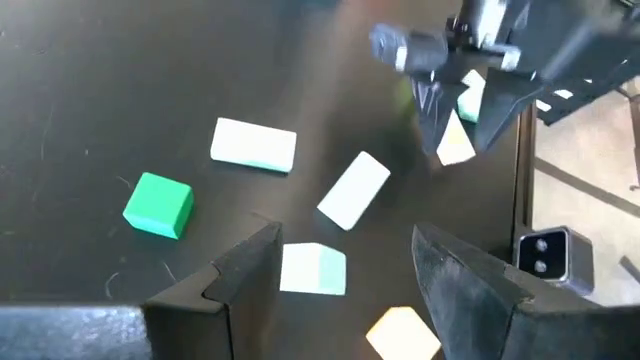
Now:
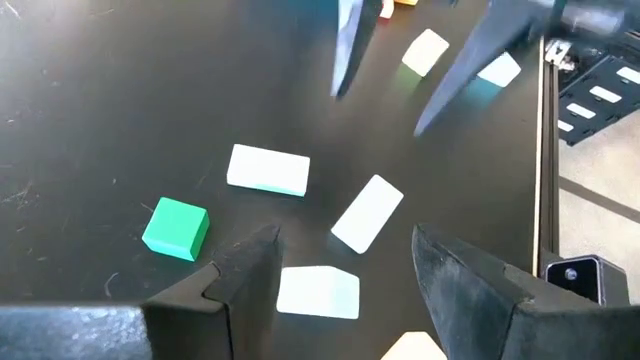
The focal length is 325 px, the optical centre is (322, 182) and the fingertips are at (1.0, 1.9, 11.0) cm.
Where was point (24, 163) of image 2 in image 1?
out of view
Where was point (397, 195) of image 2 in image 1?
[384, 172]
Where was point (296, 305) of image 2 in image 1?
[284, 282]
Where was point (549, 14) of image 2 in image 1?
out of view
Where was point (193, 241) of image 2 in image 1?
[177, 218]
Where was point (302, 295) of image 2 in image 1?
[291, 273]
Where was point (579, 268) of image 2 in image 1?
[549, 240]
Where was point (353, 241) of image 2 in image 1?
[339, 218]
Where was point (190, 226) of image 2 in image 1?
[174, 203]
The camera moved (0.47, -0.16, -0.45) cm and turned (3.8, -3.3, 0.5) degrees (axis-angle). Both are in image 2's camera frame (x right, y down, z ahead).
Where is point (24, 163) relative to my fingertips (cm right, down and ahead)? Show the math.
In image 1: out of view, so can't triangulate
Depth by eye ≈ 22.5 cm
Right of the camera ≈ -20.9 cm
Down from the camera ≈ -1.4 cm
Offset = (right, down, depth) - fingertips = (-20.9, -1.4, 22.5) - (1.0, 1.9, 11.0) = (-21.9, -3.3, 11.5) cm
Would the fingertips close on that exact spot? no
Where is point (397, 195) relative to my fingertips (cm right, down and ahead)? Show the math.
In image 1: (384, 172)
Lens distortion: small
Without the rotation = (384, 172) rotated by (-3.8, 3.3, -0.5) degrees = (404, 193)
Parallax in x = 404 - 397 = 7 px, too small to triangulate
Depth by eye ≈ 27.1 cm
Right of the camera = (x - centre x) · depth / focal length = (397 - 322) · 27.1 / 325 = 6.3 cm
Down from the camera = (y - centre y) · depth / focal length = (195 - 182) · 27.1 / 325 = 1.1 cm
Offset = (right, down, depth) - fingertips = (6.3, 1.1, 27.1) - (1.0, 1.9, 11.0) = (5.3, -0.8, 16.1) cm
Would the fingertips close on that exact spot? no
